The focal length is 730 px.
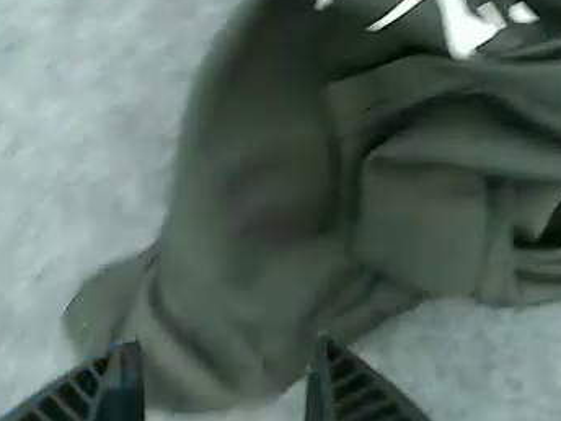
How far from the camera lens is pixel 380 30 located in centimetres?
23.1

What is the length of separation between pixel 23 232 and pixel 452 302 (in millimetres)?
153

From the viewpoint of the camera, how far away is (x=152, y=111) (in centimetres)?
26.6

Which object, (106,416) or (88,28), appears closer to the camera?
(106,416)

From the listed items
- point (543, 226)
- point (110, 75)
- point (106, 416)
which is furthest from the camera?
point (110, 75)

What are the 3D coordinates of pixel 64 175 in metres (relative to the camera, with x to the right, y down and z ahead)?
(-0.079, -0.013, 0.262)

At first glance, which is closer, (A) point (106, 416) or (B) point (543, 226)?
(A) point (106, 416)

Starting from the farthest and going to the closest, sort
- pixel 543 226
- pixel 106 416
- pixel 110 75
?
pixel 110 75, pixel 543 226, pixel 106 416

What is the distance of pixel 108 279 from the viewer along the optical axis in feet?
0.830

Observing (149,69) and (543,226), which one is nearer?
(543,226)

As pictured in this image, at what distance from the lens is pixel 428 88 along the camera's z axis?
0.730ft

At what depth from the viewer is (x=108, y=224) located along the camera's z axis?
0.260 metres

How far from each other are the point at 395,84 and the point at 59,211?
124 millimetres

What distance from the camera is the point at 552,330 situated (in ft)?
0.857

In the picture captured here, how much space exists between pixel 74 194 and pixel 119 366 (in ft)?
0.500

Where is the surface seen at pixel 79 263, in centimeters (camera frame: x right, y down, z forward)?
(-7.2, 1.9, 25.8)

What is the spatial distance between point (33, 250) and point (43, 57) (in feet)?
0.236

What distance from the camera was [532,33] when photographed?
0.773ft

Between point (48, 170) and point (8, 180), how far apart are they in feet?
0.049

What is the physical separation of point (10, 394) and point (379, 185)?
14.7 cm

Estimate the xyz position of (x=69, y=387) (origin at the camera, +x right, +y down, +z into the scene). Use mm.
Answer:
(-34, 28, 114)

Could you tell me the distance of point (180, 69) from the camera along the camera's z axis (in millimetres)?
269

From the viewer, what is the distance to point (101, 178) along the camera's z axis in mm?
262
